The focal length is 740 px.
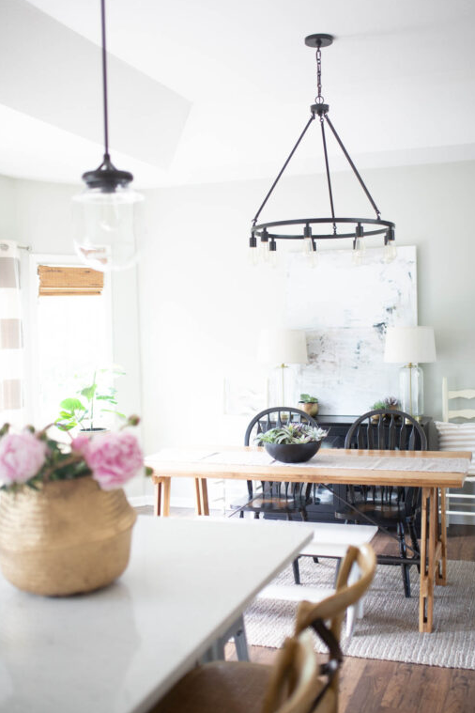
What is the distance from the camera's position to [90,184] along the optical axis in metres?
1.82

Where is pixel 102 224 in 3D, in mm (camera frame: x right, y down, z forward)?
(-328, -320, 1806)

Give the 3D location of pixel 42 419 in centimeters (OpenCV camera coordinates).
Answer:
(-151, 49, 573)

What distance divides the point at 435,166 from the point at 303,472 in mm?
2861

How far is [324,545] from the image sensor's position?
343cm

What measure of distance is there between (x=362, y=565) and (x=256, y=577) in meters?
0.27

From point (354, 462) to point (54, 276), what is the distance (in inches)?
120

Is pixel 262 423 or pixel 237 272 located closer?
pixel 262 423

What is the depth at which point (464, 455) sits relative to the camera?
3890 millimetres

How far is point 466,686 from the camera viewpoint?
2850 millimetres

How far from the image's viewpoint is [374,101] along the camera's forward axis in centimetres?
472

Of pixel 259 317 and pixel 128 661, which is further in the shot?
pixel 259 317

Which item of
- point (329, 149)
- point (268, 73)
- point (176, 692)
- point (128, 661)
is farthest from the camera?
point (329, 149)

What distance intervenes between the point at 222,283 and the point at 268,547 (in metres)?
4.03

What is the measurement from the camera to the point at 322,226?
607cm

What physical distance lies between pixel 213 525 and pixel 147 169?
349 cm

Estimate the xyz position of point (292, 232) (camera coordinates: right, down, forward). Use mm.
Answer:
(442, -996, 5954)

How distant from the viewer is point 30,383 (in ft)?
18.5

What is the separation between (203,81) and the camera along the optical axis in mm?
4180

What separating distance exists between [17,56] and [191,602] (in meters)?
2.84

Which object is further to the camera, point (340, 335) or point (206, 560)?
point (340, 335)

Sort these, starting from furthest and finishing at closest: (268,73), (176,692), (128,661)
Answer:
1. (268,73)
2. (176,692)
3. (128,661)

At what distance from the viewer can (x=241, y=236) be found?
584cm
